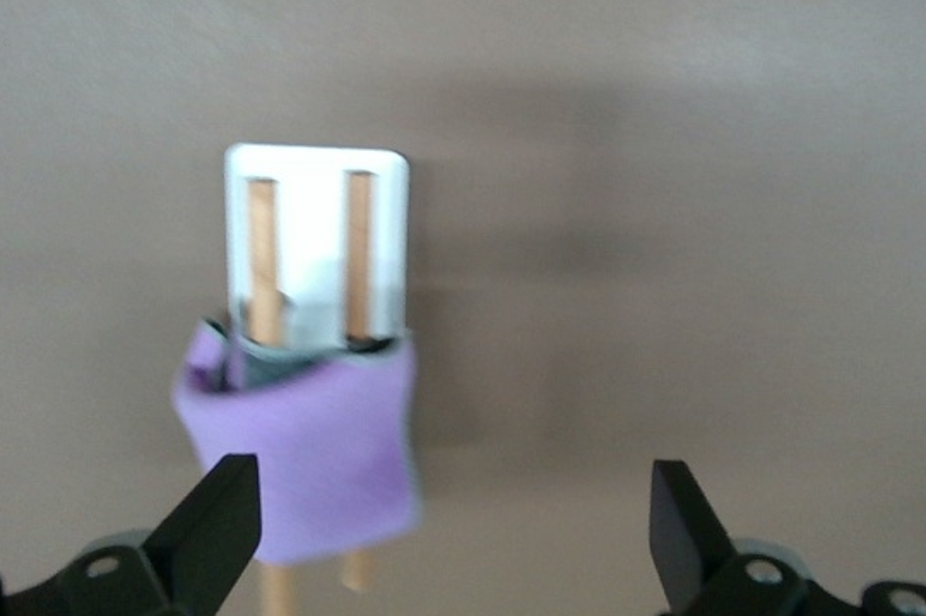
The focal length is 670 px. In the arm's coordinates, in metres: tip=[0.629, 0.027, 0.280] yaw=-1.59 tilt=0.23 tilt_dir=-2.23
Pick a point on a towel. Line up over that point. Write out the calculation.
Towel: pixel (303, 445)
Going straight down, the gripper lands at: (405, 249)
Error right in the image: about -0.058 m
Error up in the image: about -0.062 m
Image right, in the arm's axes = (cos(yaw), sin(yaw)) = (cos(-1.59), sin(-1.59)) = (-0.019, -1.000)
Image up, in the arm's axes = (-sin(yaw), cos(yaw)) = (1.000, -0.019)
Move = error right * image right + error up * image up = -0.058 * (-0.019, -1.000) + (-0.062) * (1.000, -0.019) = (-0.061, 0.059) m
Target = tip + move = (0.629, 0.027) + (-0.061, 0.059) = (0.568, 0.086) m
Distance to move = sqrt((-0.061)^2 + 0.059^2) = 0.085 m
Lined up to begin with (within 0.02 m)? 0.085 >= 0.02, so no
